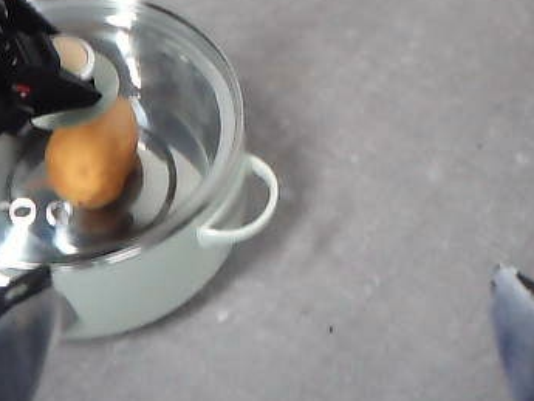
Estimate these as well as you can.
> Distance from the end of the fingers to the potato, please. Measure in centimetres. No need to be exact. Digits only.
40
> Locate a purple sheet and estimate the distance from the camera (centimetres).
no purple sheet visible
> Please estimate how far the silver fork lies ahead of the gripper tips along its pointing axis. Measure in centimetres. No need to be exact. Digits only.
no silver fork visible
